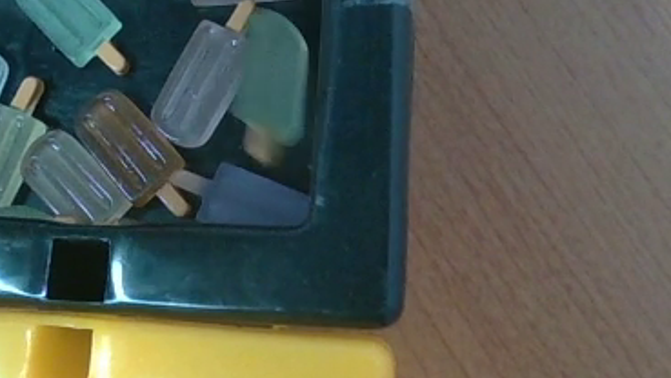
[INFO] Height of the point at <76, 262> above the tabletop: 7.6 centimeters
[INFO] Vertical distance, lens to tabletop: 14.6 centimeters
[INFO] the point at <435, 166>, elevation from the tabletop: 0.0 centimeters
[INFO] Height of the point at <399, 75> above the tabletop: 7.5 centimeters
